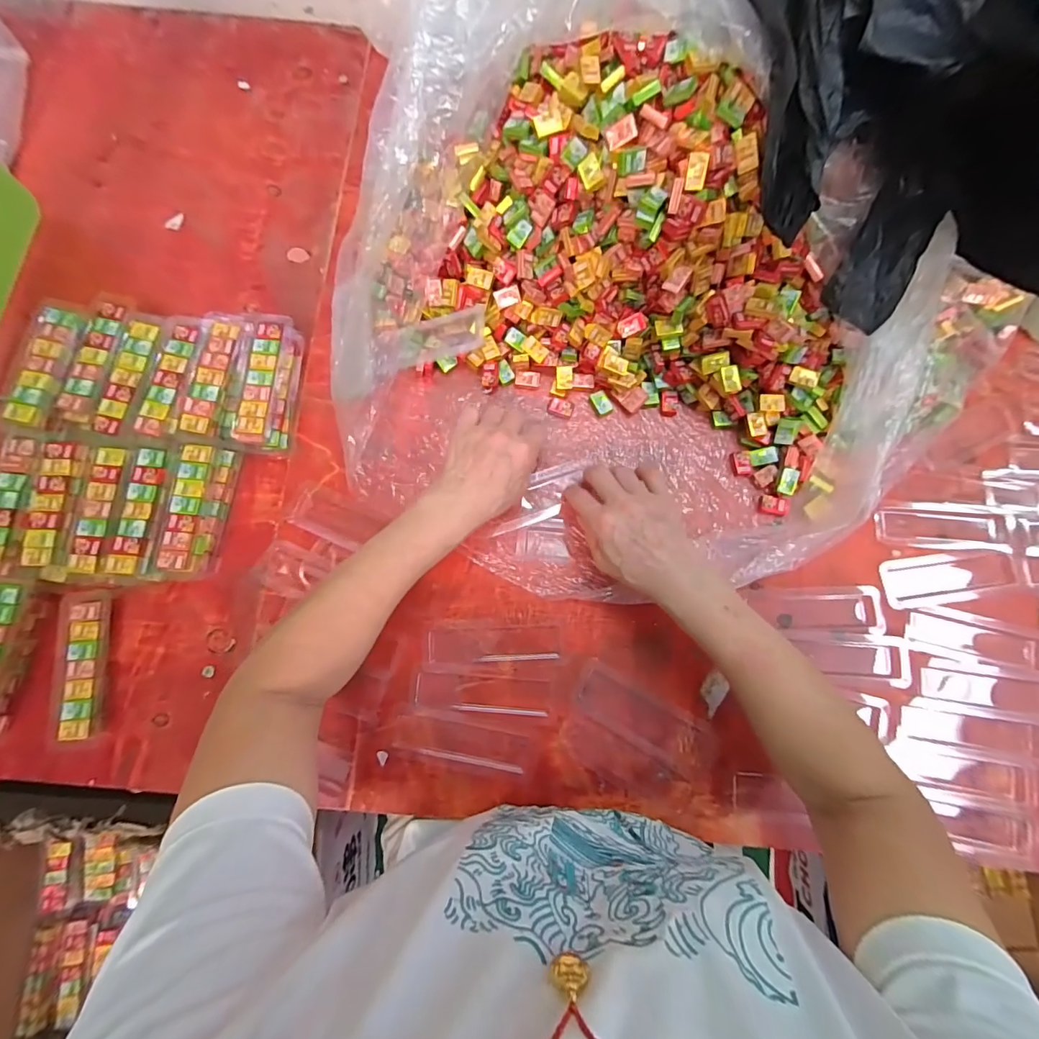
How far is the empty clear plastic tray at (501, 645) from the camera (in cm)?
43.1
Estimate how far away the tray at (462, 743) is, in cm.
41.8
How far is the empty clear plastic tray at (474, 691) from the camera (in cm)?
42.0
